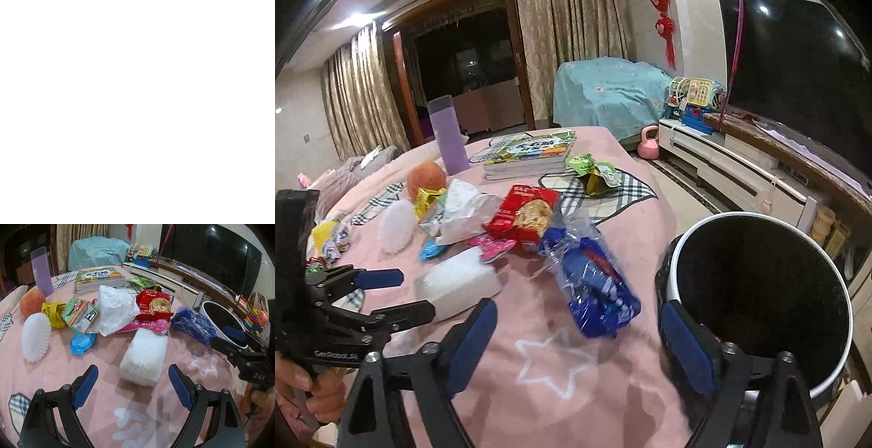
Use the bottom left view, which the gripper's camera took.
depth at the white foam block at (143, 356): 12.3 cm
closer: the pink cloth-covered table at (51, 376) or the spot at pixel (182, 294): The pink cloth-covered table at (51, 376)
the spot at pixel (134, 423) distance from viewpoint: 9.9 cm
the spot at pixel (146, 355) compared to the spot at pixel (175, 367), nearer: The spot at pixel (175, 367)
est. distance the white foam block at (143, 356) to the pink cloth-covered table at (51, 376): 14.5 cm
